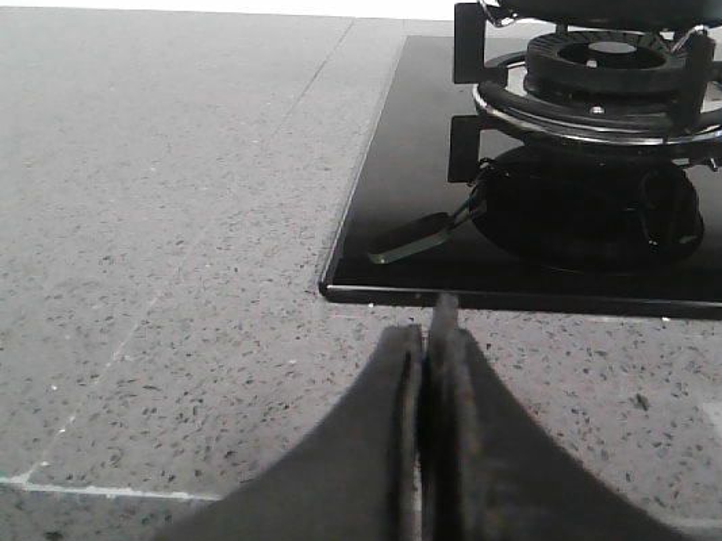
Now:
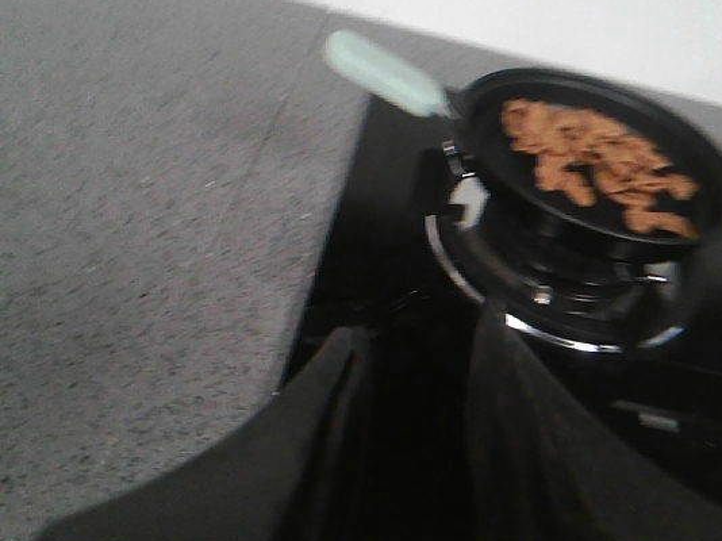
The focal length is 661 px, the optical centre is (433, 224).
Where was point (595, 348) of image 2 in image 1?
[661, 141]
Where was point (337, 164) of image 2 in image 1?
[381, 84]
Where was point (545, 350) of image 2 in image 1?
[611, 150]
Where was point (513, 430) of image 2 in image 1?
on the gripper
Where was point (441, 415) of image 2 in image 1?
[518, 192]
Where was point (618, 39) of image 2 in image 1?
out of view
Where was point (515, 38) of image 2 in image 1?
hidden
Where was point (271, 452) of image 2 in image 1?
on the gripper
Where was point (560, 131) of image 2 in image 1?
out of view
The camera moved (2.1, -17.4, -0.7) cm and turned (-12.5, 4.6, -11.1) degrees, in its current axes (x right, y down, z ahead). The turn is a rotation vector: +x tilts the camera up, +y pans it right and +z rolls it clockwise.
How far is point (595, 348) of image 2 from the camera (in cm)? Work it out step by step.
Same point in image 1: (661, 141)
Lens distortion: small
With the camera's turn undone = (661, 141) rotated by (12.5, -4.6, 11.1) degrees = (638, 35)
Shift in y = 35 - 348 = -313 px
Pixels from centre = 35 - 224 = -189 px
Depth = (focal length * move down - pixels from centre * move ahead) / shift = (661 * (-17.4) - (-189) * (-0.7)) / (-313) = (-11501.4 - 132.3) / (-313) = -11633.7 / (-313) = 37.2 cm
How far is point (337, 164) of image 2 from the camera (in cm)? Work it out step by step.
Same point in image 1: (381, 84)
Lens distortion: small
With the camera's turn undone = (381, 84) rotated by (12.5, -4.6, 11.1) degrees = (366, -91)
Shift in y = -91 - 164 = -255 px
Pixels from centre = -91 - 224 = -315 px
Depth = (focal length * move down - pixels from centre * move ahead) / shift = (661 * (-17.4) - (-315) * (-0.7)) / (-255) = (-11501.4 - 220.5) / (-255) = -11721.9 / (-255) = 46.0 cm
